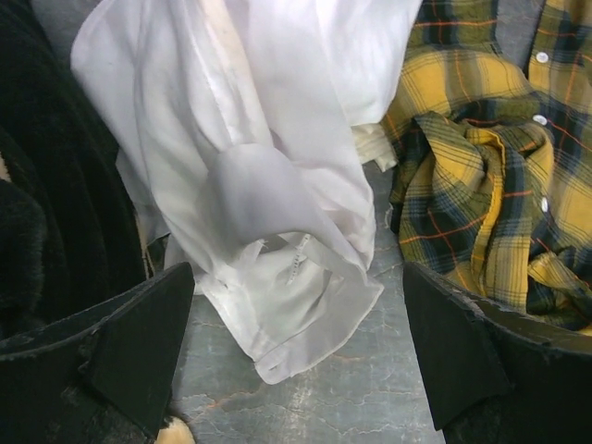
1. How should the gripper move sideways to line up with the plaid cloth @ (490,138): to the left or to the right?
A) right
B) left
A
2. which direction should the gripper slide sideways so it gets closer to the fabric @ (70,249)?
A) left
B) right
A
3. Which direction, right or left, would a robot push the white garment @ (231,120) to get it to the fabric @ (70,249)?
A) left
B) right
A
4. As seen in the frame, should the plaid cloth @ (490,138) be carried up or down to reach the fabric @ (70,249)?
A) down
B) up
A
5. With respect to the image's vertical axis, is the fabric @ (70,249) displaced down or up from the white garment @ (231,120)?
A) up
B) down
B
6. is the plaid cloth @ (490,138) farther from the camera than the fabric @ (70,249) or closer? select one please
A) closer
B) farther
B
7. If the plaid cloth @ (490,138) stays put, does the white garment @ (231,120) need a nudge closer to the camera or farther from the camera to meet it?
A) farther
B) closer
A
